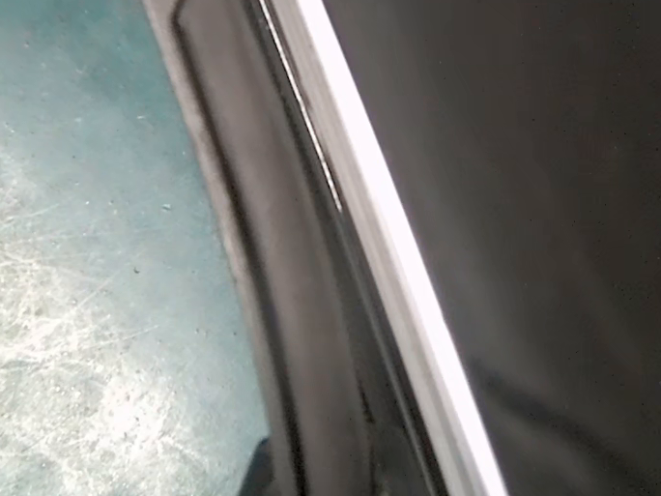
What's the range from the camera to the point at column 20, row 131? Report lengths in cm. 23.5
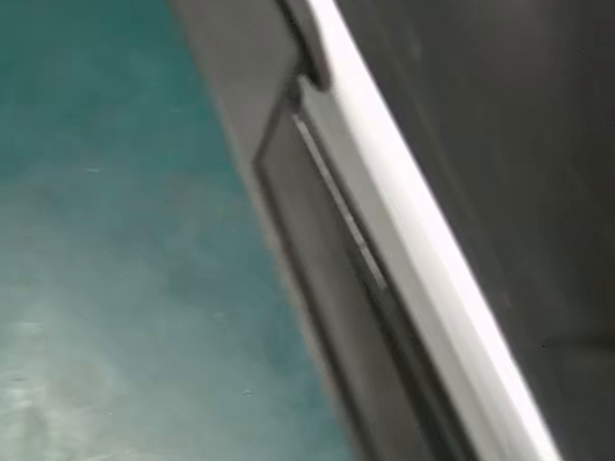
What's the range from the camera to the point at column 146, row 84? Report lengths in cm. 27.7
